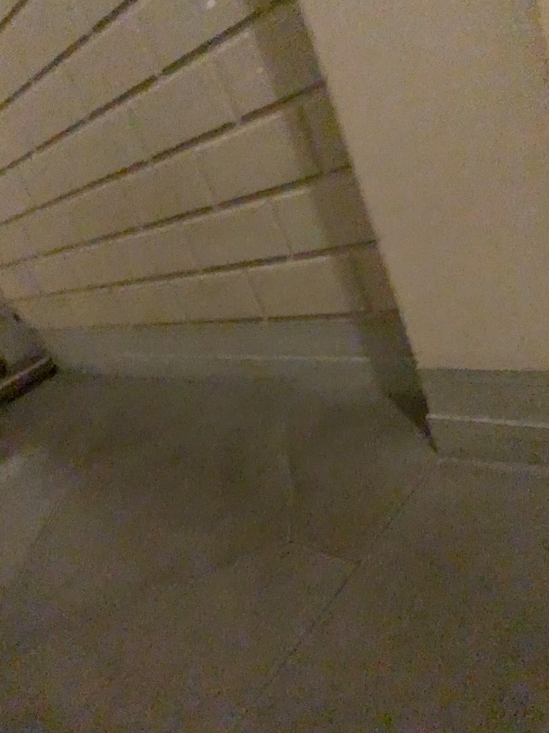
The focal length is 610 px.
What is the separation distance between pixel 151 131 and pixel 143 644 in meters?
2.03

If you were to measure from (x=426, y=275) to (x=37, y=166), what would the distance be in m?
2.64

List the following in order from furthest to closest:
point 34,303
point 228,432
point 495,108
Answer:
point 34,303, point 228,432, point 495,108

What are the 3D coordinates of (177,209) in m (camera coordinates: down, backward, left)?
(-0.70, -2.84, 0.45)

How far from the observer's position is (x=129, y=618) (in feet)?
6.26

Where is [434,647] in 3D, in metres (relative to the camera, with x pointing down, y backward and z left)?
(0.66, -1.40, -0.37)

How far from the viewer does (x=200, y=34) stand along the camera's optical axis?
2.19m

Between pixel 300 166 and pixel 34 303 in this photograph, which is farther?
pixel 34 303

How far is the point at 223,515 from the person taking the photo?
2232mm

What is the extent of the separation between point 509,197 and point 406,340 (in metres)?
0.63

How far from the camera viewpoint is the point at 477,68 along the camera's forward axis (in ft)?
4.37

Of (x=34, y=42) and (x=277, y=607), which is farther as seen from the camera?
(x=34, y=42)

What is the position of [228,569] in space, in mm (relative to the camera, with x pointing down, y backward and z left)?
(673, -1938, 141)

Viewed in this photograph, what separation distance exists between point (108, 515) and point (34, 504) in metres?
0.61

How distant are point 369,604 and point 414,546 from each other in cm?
22

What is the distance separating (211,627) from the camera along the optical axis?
68.5 inches

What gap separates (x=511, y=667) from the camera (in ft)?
4.22

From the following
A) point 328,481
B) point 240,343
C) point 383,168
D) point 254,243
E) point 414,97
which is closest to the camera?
point 414,97

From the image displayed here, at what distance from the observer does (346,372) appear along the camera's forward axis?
264 centimetres

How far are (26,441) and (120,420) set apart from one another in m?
0.75

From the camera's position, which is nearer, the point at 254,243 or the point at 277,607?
the point at 277,607

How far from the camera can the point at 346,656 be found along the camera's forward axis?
1477 millimetres

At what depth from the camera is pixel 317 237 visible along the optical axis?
7.73 ft
